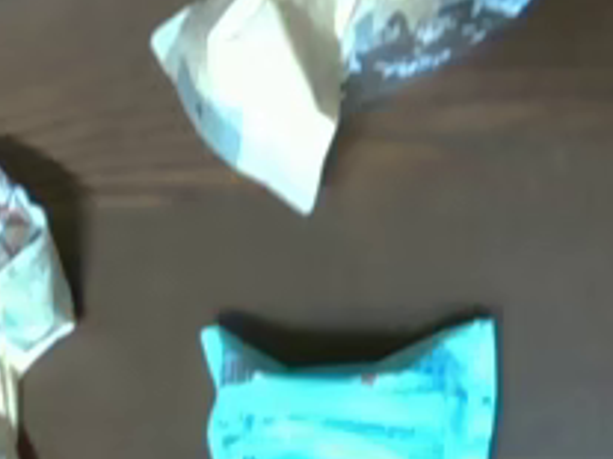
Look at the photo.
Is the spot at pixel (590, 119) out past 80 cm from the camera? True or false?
false

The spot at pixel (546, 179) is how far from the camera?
approx. 42.7 cm

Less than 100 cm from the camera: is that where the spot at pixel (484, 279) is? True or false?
true

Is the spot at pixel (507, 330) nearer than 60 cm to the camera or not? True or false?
true

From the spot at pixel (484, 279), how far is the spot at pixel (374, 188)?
approx. 6.2 cm

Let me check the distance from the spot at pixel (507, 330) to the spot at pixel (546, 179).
approx. 6.5 cm

